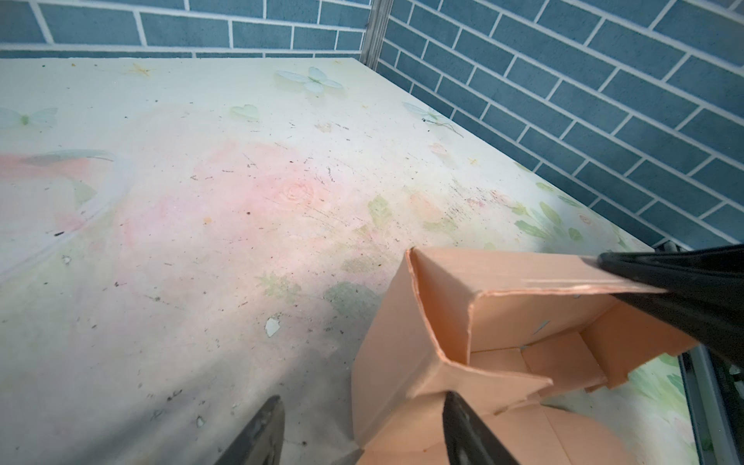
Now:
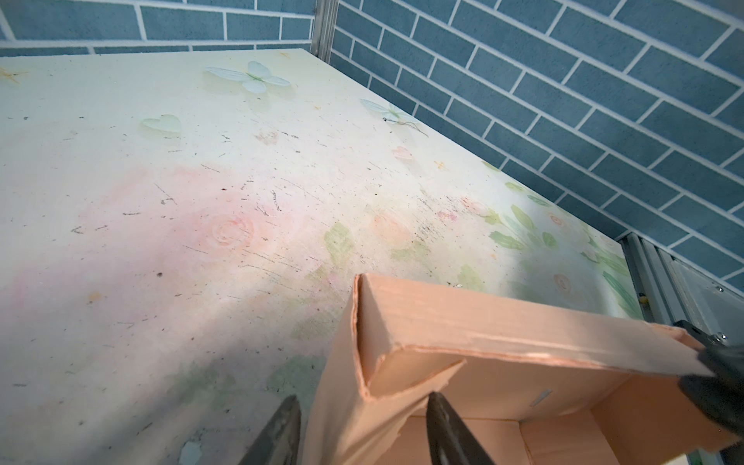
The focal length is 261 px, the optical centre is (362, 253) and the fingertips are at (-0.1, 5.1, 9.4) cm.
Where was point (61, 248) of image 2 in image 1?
[185, 187]
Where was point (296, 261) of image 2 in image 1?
[345, 218]
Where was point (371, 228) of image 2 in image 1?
[407, 203]
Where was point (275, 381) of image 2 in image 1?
[329, 294]
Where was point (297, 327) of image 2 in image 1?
[345, 263]
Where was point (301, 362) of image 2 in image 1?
[348, 286]
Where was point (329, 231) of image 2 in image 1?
[372, 201]
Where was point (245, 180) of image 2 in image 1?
[307, 157]
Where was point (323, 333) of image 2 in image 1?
[365, 270]
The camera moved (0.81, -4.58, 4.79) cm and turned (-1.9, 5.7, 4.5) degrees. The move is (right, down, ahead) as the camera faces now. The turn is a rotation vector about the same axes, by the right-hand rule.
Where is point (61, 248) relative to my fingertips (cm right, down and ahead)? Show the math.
Same point in image 1: (185, 187)
Lens distortion: small
With the camera's turn undone = (185, 187) rotated by (1.9, -5.7, -4.5) degrees = (137, 189)
Shift in x = 137 - 61 = 76 px
Pixels from centre = 137 - 362 = -225 px
Depth = (focal length * move right - pixels from centre * move ahead) / shift = (261 * 0.81 - (-225) * 4.79) / 76 = (211.41 - (-1077.75)) / 76 = 1289.16 / 76 = 17.0 cm
Right of the camera = (x - centre x) * depth / focal length = (61 - 362) * 17.0 / 261 = -19.6 cm
Down from the camera = (y - centre y) * depth / focal length = (248 - 253) * 17.0 / 261 = -0.3 cm
Offset = (right, down, depth) - fingertips = (-19.6, -0.3, 17.0) - (-0.1, 5.1, 9.4) = (-19.5, -5.4, 7.6) cm
Would closing now pinch that exact spot? no
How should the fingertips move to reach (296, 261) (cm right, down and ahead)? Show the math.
Same point in image 1: (345, 218)
Lens distortion: small, but non-square pixels can throw off triangulation
Estimated depth ~ 21.9 cm
Right of the camera = (x - centre x) * depth / focal length = (296 - 362) * 21.9 / 261 = -5.5 cm
Down from the camera = (y - centre y) * depth / focal length = (261 - 253) * 21.9 / 261 = 0.7 cm
Offset = (right, down, depth) - fingertips = (-5.5, 0.7, 21.9) - (-0.1, 5.1, 9.4) = (-5.4, -4.4, 12.5) cm
Would closing now pinch that exact spot? no
